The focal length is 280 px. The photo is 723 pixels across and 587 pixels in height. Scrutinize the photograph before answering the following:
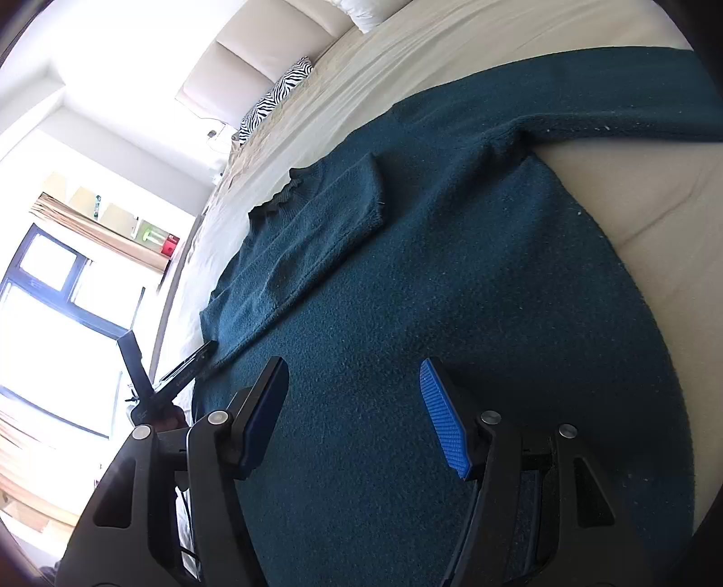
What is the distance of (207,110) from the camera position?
1.44 metres

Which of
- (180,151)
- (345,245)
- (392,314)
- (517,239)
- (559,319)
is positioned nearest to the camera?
(559,319)

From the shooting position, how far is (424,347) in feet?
0.45

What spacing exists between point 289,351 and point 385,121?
0.25 metres

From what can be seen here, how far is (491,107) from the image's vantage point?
0.16 m

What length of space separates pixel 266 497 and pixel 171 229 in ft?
8.38

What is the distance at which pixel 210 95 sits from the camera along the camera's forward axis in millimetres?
1339

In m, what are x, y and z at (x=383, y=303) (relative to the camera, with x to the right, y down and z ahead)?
(0.017, 0.008, 0.165)

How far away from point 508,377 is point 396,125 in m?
0.24

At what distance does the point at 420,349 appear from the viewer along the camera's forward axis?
13.7 centimetres

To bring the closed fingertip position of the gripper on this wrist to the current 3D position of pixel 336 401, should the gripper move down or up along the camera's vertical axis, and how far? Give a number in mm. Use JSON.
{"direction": "down", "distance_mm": 35}

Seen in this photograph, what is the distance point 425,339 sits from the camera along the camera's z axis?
137 millimetres

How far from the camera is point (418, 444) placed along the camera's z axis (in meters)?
0.12

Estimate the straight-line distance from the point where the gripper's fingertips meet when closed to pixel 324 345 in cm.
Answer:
6.3

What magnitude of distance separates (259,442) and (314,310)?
140mm

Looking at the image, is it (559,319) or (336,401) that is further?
(336,401)

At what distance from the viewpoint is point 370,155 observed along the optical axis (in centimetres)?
23.4

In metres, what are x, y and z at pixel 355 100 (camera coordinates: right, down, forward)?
(0.001, -0.305, 0.373)

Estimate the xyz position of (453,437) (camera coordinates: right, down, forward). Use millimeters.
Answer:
(30, 44, 71)

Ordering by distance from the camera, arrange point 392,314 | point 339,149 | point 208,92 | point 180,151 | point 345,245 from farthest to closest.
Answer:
1. point 180,151
2. point 208,92
3. point 339,149
4. point 345,245
5. point 392,314

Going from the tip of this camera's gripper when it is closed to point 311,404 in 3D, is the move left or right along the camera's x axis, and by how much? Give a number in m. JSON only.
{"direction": "left", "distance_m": 0.031}

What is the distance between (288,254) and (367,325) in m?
0.13

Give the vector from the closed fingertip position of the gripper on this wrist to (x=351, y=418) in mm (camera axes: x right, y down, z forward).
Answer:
(-3, 41, 26)

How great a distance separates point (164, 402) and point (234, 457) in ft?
1.09

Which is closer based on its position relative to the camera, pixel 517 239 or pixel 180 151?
pixel 517 239

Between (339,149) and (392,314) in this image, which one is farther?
(339,149)

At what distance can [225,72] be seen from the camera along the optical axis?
1206 millimetres
